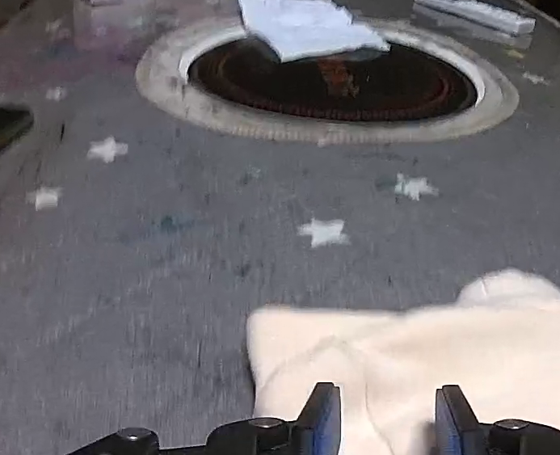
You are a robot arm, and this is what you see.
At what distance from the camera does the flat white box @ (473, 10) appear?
66.8 centimeters
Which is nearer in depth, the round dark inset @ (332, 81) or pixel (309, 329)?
pixel (309, 329)
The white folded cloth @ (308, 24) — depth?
58.6 centimeters
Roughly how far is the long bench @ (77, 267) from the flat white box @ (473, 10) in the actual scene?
58.9 centimeters
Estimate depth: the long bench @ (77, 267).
26.1 centimeters
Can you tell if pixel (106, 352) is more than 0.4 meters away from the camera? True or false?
false
